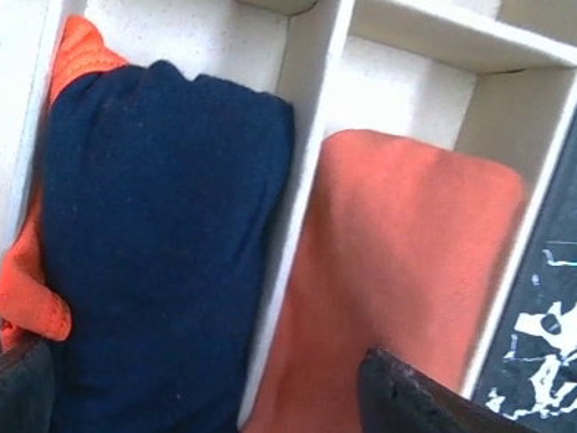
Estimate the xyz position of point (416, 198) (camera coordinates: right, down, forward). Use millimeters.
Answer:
(28, -4, 148)

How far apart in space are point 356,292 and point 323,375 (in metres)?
0.02

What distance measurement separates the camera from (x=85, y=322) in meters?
0.13

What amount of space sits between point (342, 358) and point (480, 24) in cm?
8.2

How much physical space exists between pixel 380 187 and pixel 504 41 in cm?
4.4

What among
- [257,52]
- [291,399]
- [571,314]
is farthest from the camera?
[571,314]

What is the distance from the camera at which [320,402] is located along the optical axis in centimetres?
15.2

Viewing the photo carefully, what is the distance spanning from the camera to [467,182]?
148mm

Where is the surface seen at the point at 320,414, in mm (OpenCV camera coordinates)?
(8, 48, 151)

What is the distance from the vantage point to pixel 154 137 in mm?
132

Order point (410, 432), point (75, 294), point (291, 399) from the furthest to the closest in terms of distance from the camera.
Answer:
point (291, 399), point (75, 294), point (410, 432)

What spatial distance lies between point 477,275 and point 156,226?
76 millimetres

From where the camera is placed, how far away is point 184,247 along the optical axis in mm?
136

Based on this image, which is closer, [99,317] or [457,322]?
[99,317]

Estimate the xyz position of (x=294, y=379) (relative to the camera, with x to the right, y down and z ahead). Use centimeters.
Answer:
(0.1, 4.0, 15.4)

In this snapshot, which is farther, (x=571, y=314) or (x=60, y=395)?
(x=571, y=314)

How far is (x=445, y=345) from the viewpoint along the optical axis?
15.3 centimetres

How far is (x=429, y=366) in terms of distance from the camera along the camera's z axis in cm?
15.2

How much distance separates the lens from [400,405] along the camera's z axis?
11.5cm

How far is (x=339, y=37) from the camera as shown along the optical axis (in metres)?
0.14

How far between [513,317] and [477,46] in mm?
97

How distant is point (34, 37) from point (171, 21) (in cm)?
3.7

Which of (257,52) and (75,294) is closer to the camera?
(75,294)
